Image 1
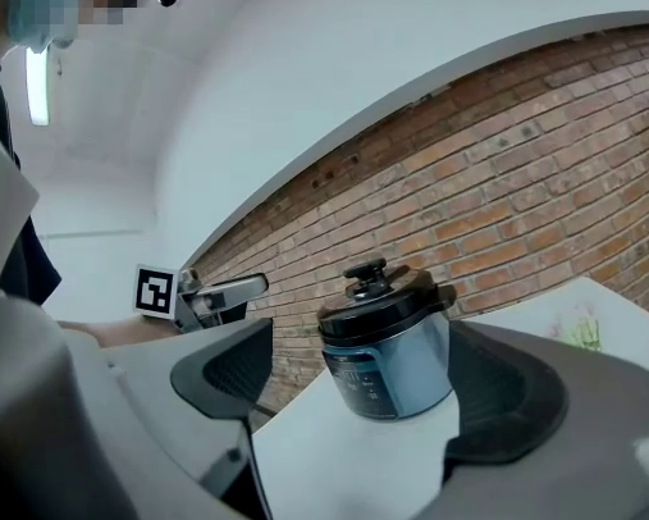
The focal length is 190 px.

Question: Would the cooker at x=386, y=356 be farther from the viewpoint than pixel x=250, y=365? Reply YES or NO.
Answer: YES

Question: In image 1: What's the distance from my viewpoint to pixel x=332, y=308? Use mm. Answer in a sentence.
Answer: Relative to the camera, pixel x=332, y=308 sits at a depth of 347 mm.

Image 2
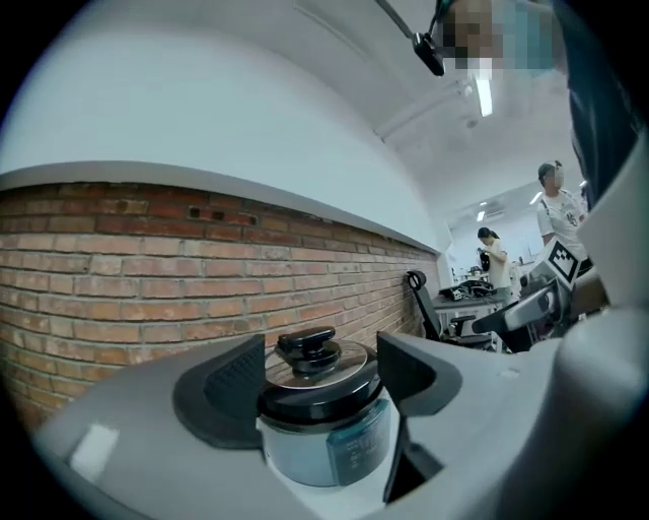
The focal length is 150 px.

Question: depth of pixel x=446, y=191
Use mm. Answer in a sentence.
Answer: Pixel x=446, y=191 lies at roughly 2182 mm from the camera.

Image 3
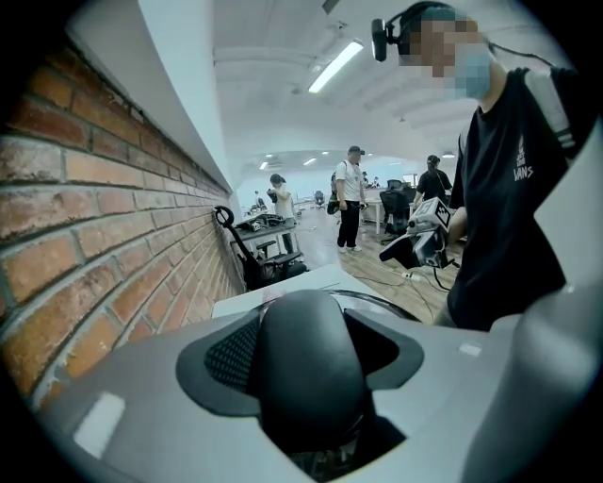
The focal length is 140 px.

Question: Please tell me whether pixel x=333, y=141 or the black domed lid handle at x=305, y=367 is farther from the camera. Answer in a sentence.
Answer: Between pixel x=333, y=141 and the black domed lid handle at x=305, y=367, the object deeper in the scene is pixel x=333, y=141.

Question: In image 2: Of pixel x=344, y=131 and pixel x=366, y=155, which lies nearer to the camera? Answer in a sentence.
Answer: Measured from the camera, the closer of pixel x=344, y=131 and pixel x=366, y=155 is pixel x=344, y=131.

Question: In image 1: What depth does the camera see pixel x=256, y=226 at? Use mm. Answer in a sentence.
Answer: Relative to the camera, pixel x=256, y=226 sits at a depth of 1016 mm.

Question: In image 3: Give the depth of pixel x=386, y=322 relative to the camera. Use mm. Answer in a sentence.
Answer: Pixel x=386, y=322 lies at roughly 75 mm from the camera.

